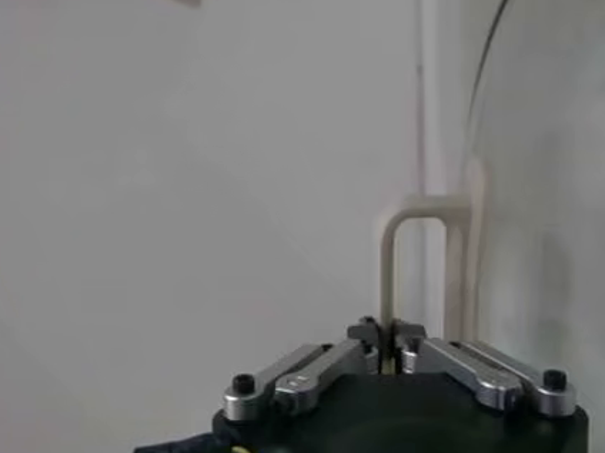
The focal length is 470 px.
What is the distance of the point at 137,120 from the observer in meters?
0.610

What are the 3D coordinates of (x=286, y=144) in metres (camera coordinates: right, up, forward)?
(-0.019, 0.104, 0.605)

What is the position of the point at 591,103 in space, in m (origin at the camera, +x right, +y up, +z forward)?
(0.115, 0.049, 0.174)

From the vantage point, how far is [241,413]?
0.153 meters

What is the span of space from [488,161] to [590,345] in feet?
0.472

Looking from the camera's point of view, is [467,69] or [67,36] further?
[67,36]

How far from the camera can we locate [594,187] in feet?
0.579

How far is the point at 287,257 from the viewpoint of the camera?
0.636 metres

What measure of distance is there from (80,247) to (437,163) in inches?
18.47

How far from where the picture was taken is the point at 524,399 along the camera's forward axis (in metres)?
0.148

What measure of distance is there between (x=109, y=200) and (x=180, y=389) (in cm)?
28.0

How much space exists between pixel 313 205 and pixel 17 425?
1.710 feet

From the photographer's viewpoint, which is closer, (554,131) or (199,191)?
(554,131)

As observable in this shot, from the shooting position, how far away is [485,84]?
302 millimetres

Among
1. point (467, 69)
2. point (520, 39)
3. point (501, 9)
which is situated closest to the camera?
point (520, 39)

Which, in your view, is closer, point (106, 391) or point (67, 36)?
point (67, 36)

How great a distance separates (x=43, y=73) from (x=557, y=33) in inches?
23.28

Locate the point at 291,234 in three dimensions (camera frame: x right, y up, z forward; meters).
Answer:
(-0.012, -0.010, 0.629)

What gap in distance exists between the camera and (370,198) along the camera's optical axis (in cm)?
61.1

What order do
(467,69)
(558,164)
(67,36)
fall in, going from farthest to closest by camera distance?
(67,36) → (467,69) → (558,164)

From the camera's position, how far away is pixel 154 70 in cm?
59.5

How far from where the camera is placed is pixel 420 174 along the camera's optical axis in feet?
1.899

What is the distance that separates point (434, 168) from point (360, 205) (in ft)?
0.468
